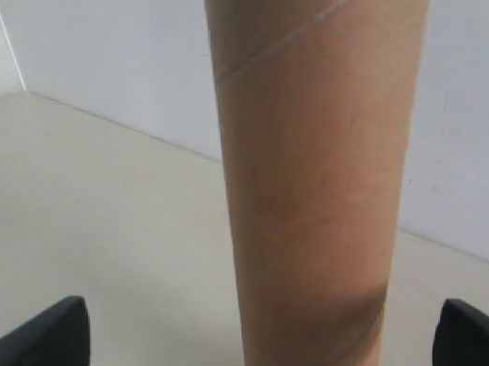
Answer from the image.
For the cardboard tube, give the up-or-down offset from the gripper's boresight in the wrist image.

6.5 centimeters up

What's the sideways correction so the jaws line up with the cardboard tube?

1.0 centimeters right

